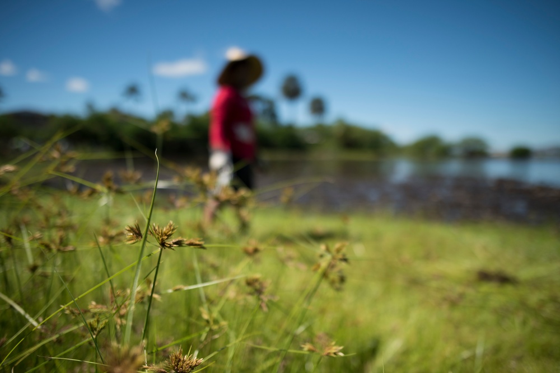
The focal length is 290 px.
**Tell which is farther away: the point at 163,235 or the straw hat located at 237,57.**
The straw hat located at 237,57.

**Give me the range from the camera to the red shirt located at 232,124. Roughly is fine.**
~260 centimetres.

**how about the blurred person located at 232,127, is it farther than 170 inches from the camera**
No.

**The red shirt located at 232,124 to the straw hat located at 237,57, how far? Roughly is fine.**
~63 centimetres.

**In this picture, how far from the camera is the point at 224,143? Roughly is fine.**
~254 centimetres.

